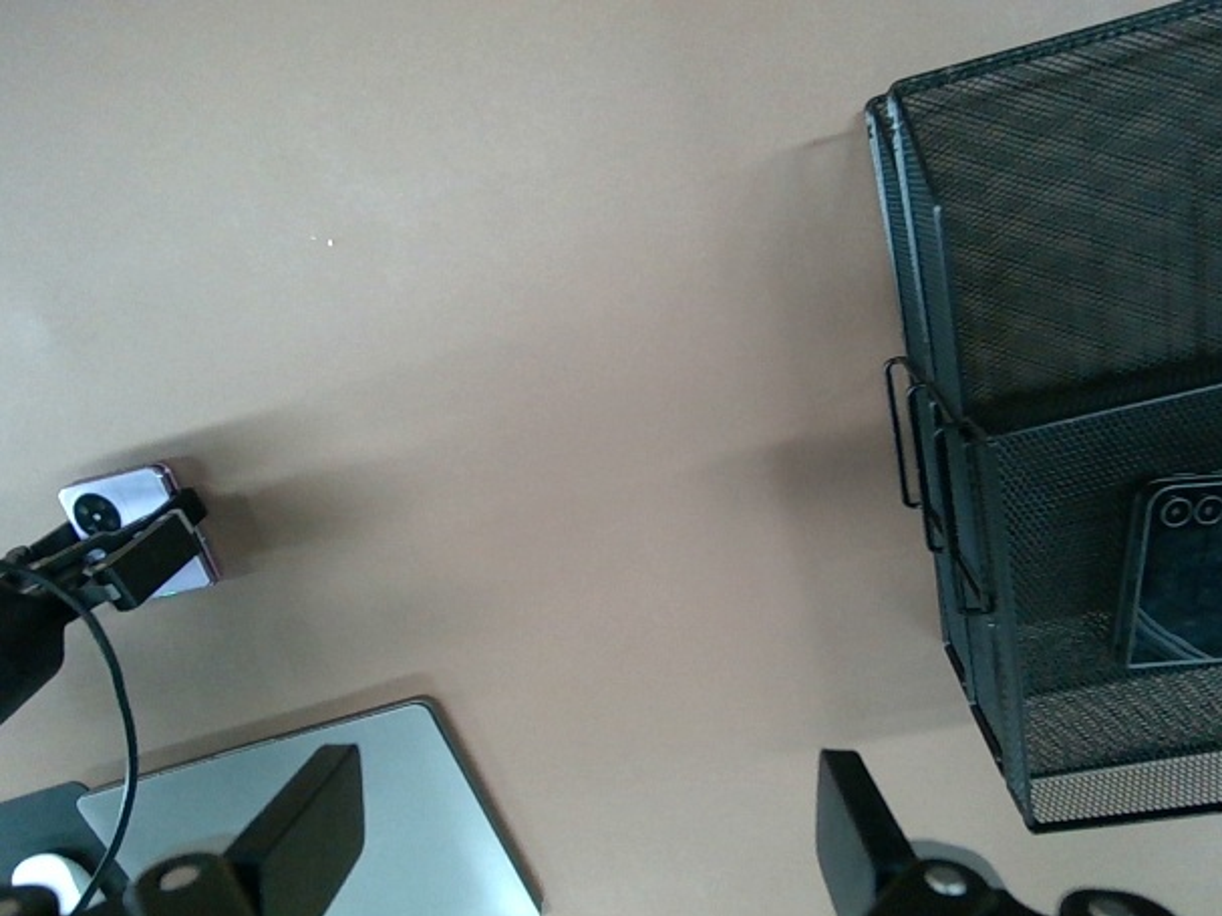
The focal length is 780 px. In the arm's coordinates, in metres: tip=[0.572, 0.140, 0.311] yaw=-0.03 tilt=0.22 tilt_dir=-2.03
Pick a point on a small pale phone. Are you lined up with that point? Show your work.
Small pale phone: pixel (141, 490)
Going straight down, the gripper lands at: (674, 423)
Gap right in the picture ≈ -0.331 m
Gap up in the picture ≈ -0.042 m
Picture right, in the arm's axes = (cos(yaw), sin(yaw)) = (cos(-0.03), sin(-0.03)) = (1.000, -0.030)
Picture up, in the arm's axes = (-sin(yaw), cos(yaw)) = (0.030, 1.000)
Move = gap right × picture right + gap up × picture up = -0.331 × (1.000, -0.030) + (-0.042) × (0.030, 1.000) = (-0.332, -0.032) m
New position = tip + move = (0.572, 0.140) + (-0.332, -0.032) = (0.240, 0.108) m
Length of the move = √((-0.332)² + (-0.032)²) = 0.334 m
Lined up (within 0.02 m)? 0.334 ≥ 0.02, so no
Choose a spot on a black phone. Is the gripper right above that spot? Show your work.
Black phone: pixel (1206, 574)
Going straight down, the gripper lands at: (674, 423)
Gap right in the picture ≈ 0.228 m
Gap up in the picture ≈ -0.028 m
Picture right, in the arm's axes = (cos(yaw), sin(yaw)) = (cos(-0.03), sin(-0.03)) = (1.000, -0.030)
Picture up, in the arm's axes = (-sin(yaw), cos(yaw)) = (0.030, 1.000)
Move = gap right × picture right + gap up × picture up = 0.228 × (1.000, -0.030) + (-0.028) × (0.030, 1.000) = (0.227, -0.035) m
New position = tip + move = (0.572, 0.140) + (0.227, -0.035) = (0.799, 0.105) m
Length of the move = √(0.227² + (-0.035)²) = 0.230 m
Lined up (within 0.02 m)? 0.230 ≥ 0.02, so no
